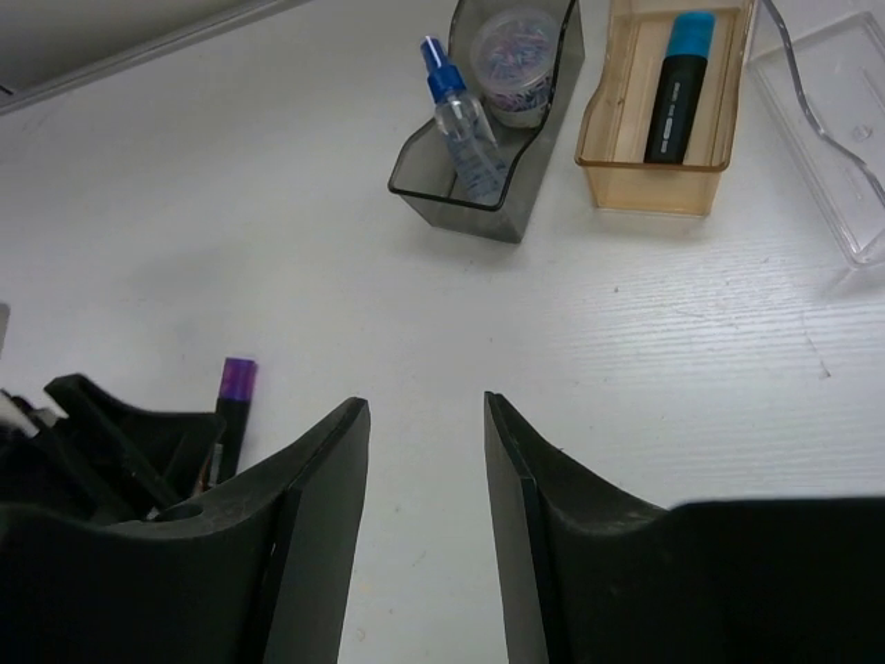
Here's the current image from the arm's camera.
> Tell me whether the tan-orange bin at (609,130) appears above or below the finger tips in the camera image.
Above
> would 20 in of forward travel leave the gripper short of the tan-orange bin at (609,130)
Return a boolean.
False
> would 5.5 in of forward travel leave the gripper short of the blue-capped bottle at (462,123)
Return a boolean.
True
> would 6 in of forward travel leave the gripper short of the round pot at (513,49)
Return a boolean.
True
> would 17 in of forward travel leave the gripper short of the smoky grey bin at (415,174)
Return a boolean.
False
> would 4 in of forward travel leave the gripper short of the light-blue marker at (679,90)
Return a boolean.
True
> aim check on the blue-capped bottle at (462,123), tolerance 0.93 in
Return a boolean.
False
